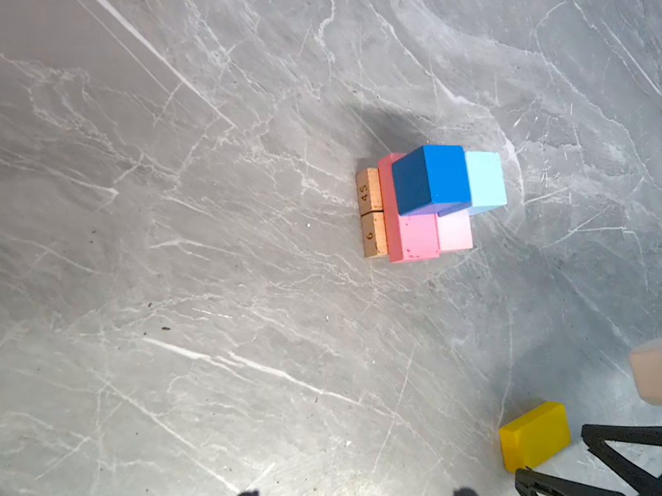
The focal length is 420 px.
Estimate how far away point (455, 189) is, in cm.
22.9
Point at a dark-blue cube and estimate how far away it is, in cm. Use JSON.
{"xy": [433, 171], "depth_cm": 22.3}
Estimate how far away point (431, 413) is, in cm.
28.2
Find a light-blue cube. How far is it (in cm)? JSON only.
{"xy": [487, 184], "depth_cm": 24.4}
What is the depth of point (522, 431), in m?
0.304
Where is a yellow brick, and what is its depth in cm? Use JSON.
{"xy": [533, 436], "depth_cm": 30.9}
